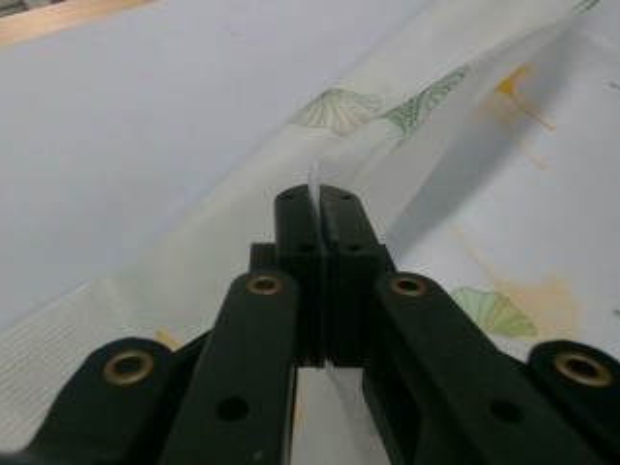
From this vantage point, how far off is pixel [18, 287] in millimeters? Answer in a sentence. Pixel [18, 287] is at a depth of 144 mm.
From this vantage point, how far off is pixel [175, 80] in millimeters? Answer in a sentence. Pixel [175, 80] is at a depth of 218 mm.
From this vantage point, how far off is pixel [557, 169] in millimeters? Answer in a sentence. Pixel [557, 169] is at a depth of 220 mm.
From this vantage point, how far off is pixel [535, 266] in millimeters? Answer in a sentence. Pixel [535, 266] is at a depth of 183 mm.
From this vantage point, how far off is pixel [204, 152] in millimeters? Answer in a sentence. Pixel [204, 152] is at a depth of 192 mm.
